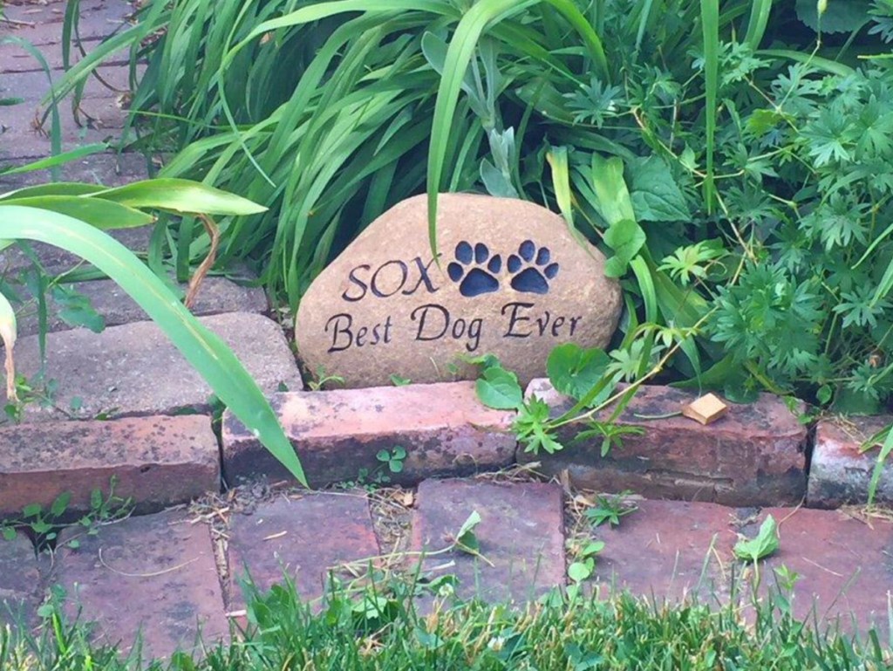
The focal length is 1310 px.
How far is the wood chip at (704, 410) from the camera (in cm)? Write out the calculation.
Opposite edges: (687, 418), (719, 397)
Actual size: about 6.3 cm
Size in pixels = sqrt((719 - 687)^2 + (418 - 397)^2) = 38 px
Distance = focal length * actual size / size in pixels = 1310 * 6.3 / 38 = 217.2 cm
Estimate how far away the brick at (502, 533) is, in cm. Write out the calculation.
Opposite edges: (411, 540), (564, 540)
Actual size: about 24.1 cm
Size in pixels = 564 - 411 = 153 px
Distance = focal length * actual size / size in pixels = 1310 * 24.1 / 153 = 206.3 cm
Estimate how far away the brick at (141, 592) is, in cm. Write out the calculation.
Opposite edges: (64, 607), (219, 576)
Actual size: about 23.4 cm
Size in pixels = sqrt((219 - 64)^2 + (607 - 576)^2) = 158 px
Distance = focal length * actual size / size in pixels = 1310 * 23.4 / 158 = 194.0 cm
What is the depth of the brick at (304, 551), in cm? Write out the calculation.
Opposite edges: (228, 551), (379, 551)
Actual size: about 23.6 cm
Size in pixels = 379 - 228 = 151 px
Distance = focal length * actual size / size in pixels = 1310 * 23.6 / 151 = 204.7 cm
